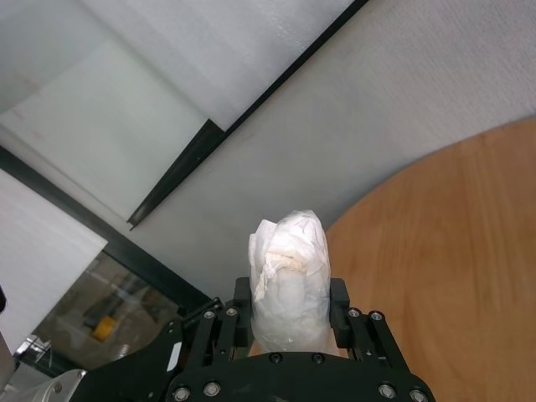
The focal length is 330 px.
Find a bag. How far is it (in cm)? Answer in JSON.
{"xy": [289, 260], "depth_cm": 14.7}
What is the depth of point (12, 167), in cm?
197.5
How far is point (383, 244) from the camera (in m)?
0.462
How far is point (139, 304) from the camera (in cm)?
381.5
